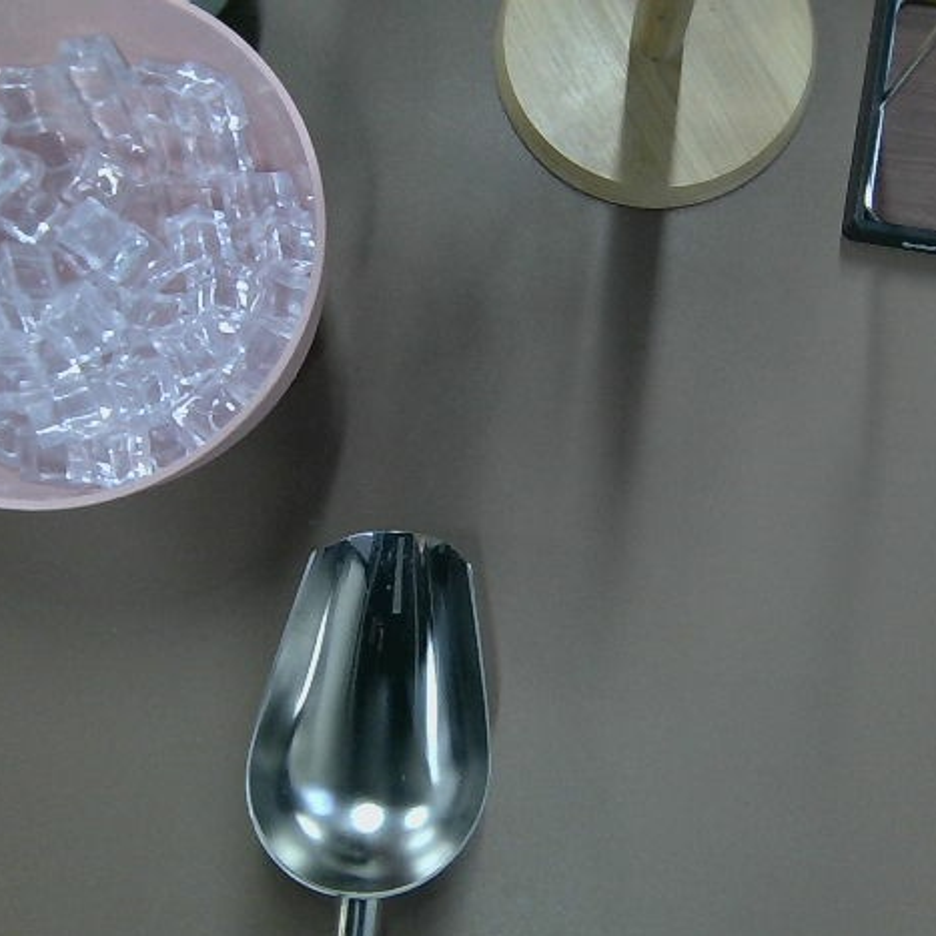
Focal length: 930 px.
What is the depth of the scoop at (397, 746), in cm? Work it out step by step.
Physical size ~ 9.5 cm
Endpoints: (251, 746), (488, 746)
Size in the image = 488 - 251 = 237 px
Distance from the camera = focal length * physical size / size in the image = 930 * 9.5 / 237 = 37.3 cm
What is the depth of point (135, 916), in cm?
40.4
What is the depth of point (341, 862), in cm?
36.4
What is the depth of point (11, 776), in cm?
40.9
